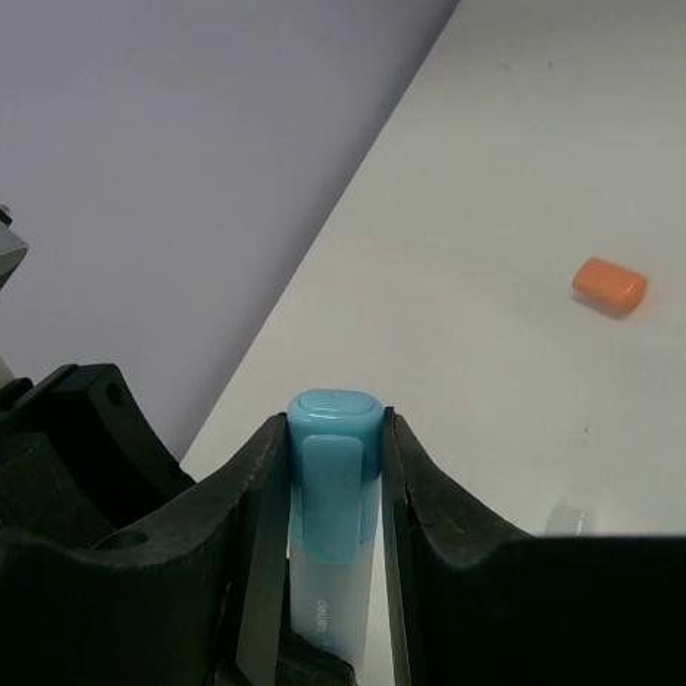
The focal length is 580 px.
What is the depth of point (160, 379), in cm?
58.6
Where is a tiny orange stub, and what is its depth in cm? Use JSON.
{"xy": [601, 279], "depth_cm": 34.7}
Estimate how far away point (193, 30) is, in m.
0.504
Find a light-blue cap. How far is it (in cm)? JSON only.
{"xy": [334, 425], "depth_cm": 13.5}
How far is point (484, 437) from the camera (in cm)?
37.1
